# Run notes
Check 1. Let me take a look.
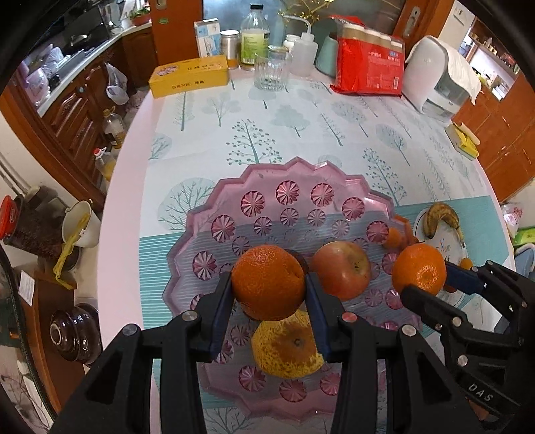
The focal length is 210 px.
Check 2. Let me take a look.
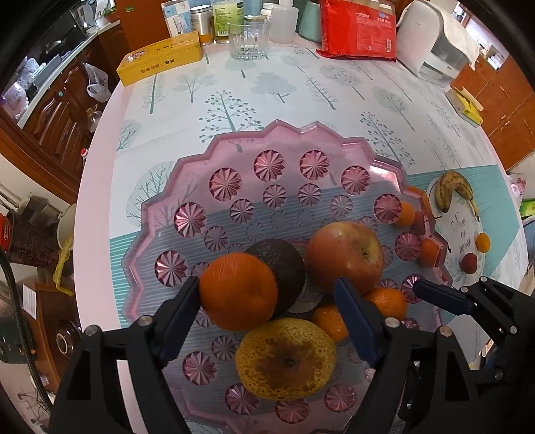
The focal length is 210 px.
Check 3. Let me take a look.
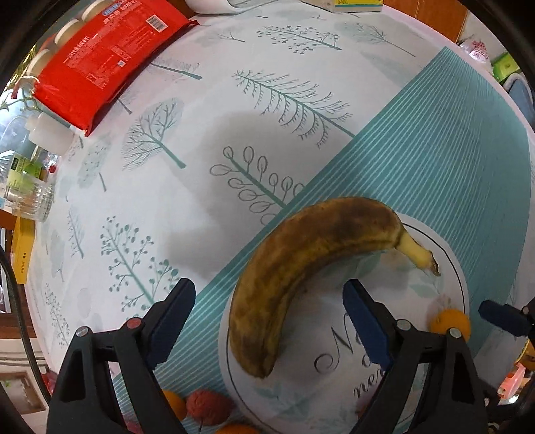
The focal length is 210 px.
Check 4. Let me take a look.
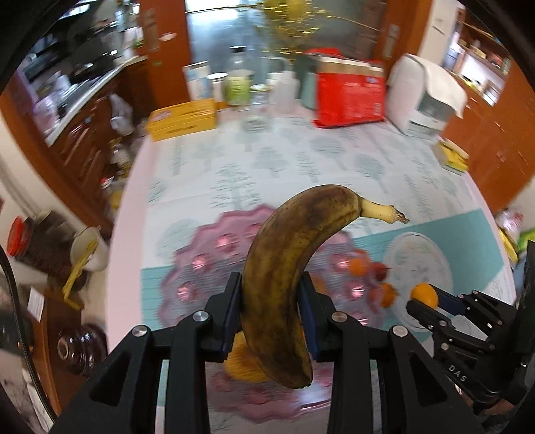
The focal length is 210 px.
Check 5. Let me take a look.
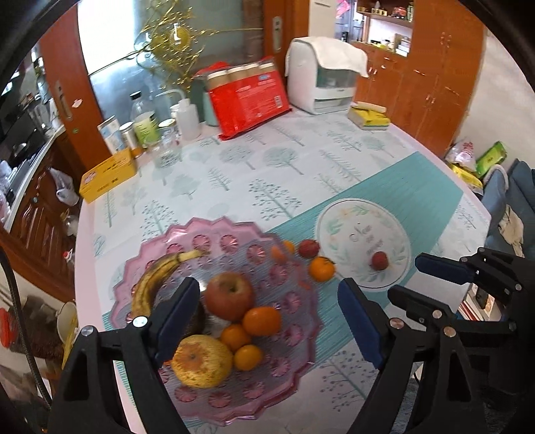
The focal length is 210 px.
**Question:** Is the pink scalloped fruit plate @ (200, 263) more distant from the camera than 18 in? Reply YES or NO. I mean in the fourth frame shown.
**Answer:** NO

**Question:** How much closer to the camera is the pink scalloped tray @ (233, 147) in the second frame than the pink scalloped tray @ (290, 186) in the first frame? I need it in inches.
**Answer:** 2.8 in

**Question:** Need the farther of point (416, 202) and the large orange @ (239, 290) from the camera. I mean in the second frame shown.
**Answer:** Point (416, 202)

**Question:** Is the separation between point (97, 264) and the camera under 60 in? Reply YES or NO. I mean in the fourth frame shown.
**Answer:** YES

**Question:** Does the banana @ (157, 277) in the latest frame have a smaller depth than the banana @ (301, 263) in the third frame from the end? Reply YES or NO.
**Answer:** NO

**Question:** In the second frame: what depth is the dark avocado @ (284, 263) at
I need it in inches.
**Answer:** 5.9 in

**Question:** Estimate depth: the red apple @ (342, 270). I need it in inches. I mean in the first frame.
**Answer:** 7.4 in

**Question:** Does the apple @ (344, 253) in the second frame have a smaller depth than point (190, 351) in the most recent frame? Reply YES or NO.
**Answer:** YES

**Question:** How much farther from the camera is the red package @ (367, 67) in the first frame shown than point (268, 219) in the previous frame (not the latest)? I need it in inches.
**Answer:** 9.1 in

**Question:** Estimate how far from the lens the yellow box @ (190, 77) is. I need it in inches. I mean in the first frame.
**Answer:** 13.6 in

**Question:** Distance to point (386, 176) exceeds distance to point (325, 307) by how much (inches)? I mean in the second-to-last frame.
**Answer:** 13.7 in

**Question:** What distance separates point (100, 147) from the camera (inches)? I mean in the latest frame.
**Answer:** 18.9 in

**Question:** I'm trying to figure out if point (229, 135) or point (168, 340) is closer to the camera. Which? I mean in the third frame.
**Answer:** Point (168, 340)

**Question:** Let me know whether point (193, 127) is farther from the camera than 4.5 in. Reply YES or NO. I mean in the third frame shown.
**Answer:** YES

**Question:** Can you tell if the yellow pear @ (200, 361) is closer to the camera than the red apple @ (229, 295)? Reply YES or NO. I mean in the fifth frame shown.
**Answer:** YES

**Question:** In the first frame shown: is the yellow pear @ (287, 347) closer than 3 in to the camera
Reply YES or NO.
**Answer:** NO

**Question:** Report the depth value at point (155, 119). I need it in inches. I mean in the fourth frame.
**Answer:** 17.0 in

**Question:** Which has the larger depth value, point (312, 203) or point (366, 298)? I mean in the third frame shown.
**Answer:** Point (312, 203)

